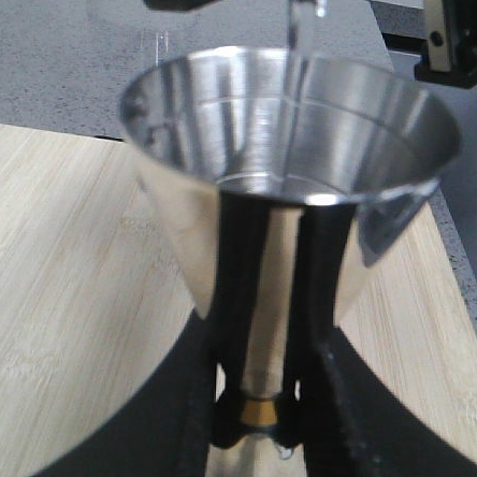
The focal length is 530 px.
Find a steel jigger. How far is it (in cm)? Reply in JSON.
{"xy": [288, 164], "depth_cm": 13.4}
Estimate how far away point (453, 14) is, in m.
0.14
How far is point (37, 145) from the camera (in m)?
0.29
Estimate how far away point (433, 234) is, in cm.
28.0
